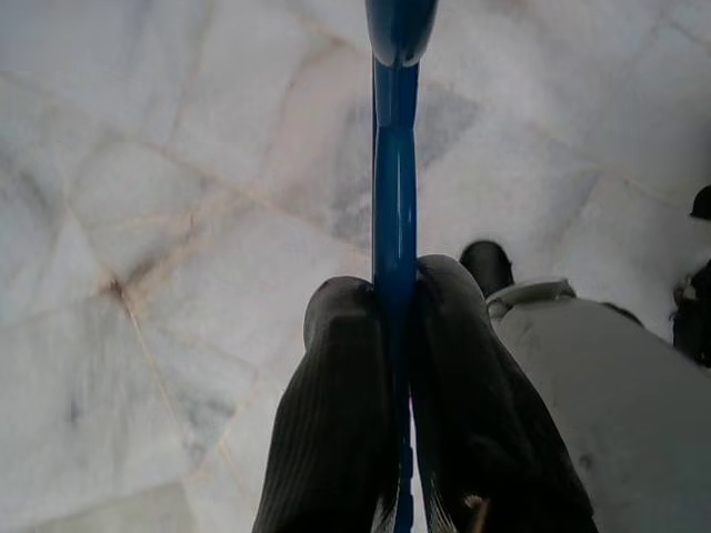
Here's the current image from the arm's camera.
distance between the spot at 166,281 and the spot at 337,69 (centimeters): 40.2
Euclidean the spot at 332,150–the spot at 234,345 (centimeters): 32.2
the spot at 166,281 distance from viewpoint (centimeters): 68.4
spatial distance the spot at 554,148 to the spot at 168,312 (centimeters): 60.6
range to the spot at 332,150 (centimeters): 64.2
